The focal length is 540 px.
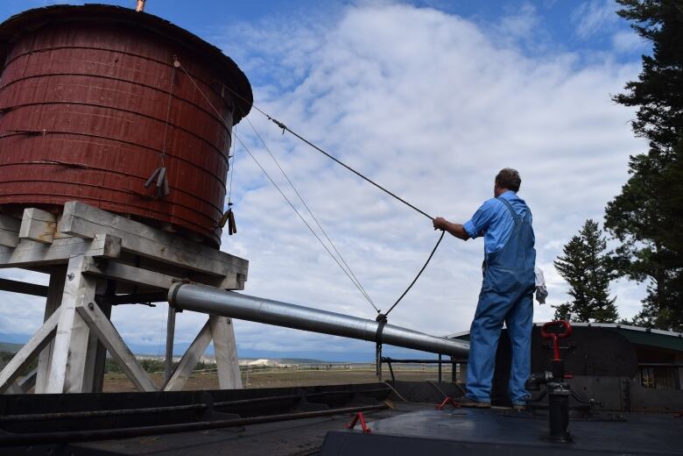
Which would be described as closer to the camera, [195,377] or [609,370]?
[609,370]

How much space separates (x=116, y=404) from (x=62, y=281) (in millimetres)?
7146

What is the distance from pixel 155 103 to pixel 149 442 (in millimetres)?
6326

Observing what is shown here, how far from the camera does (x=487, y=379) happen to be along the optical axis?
3902 mm

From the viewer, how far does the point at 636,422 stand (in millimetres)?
2928

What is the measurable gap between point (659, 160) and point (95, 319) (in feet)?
74.1

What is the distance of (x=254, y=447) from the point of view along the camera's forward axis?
218cm

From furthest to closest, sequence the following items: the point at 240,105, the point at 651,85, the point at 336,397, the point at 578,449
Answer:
the point at 651,85, the point at 240,105, the point at 336,397, the point at 578,449

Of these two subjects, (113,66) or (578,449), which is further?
(113,66)

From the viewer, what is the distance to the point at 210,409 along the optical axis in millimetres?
2764

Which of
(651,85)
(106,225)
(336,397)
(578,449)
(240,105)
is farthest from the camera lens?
(651,85)

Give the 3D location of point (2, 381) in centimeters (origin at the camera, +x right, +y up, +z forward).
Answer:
(-406, -183, 640)

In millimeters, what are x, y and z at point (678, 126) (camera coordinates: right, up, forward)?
(13136, 3946, 20891)

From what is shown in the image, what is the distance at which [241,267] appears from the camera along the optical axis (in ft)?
28.6

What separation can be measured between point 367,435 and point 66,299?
589 centimetres

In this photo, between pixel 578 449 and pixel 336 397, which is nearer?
pixel 578 449

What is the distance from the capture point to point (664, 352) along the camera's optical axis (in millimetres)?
11836

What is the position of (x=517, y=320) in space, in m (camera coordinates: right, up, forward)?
(1.39, -0.73, 4.21)

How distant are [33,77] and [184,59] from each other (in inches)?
81.4

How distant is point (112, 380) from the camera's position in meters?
33.8

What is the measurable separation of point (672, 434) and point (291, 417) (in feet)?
6.14

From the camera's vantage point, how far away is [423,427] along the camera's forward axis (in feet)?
6.95

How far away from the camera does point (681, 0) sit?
19047mm
